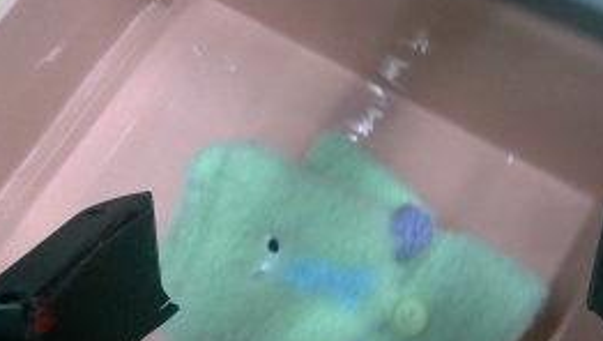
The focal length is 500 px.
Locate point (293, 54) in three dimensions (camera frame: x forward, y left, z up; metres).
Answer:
(0.229, 0.003, 0.052)

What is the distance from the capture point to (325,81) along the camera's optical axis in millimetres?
221

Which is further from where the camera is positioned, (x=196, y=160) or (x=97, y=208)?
(x=196, y=160)

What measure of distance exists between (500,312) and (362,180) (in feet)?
0.194

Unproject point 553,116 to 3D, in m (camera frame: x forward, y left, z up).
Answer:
(0.154, -0.079, 0.017)

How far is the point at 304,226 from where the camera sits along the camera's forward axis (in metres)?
0.150

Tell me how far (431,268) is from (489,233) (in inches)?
1.92

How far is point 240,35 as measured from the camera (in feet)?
0.786

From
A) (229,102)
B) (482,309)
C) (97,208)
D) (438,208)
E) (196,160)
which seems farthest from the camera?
(229,102)

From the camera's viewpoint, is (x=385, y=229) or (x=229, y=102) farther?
(x=229, y=102)

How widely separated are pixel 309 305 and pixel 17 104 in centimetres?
16.8

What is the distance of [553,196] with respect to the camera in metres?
0.183

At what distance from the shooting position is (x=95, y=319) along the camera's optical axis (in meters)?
0.073

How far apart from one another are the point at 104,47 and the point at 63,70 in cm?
2.3

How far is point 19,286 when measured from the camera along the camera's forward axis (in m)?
0.064

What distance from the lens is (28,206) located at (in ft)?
0.775

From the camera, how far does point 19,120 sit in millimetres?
234

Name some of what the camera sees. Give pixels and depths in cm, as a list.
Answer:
- green glove [348, 282]: 14.6 cm
